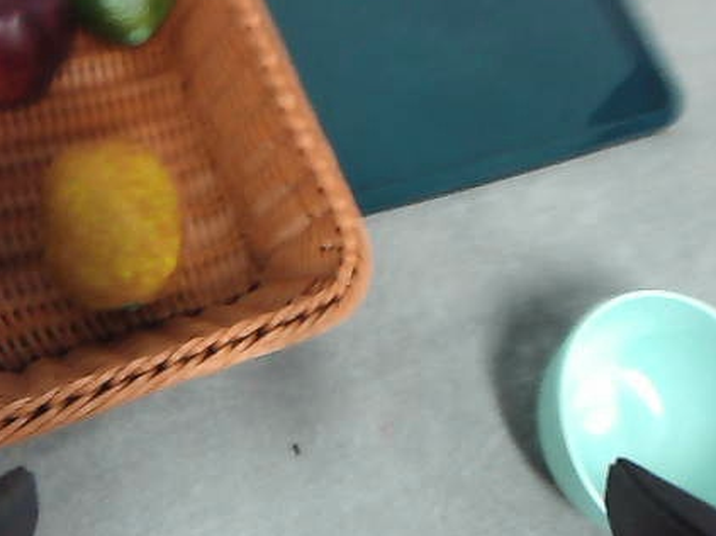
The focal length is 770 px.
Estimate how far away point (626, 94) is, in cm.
46.2
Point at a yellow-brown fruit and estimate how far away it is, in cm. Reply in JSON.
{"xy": [112, 223], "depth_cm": 30.1}
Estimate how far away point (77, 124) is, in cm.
35.6
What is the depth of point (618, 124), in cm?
45.3
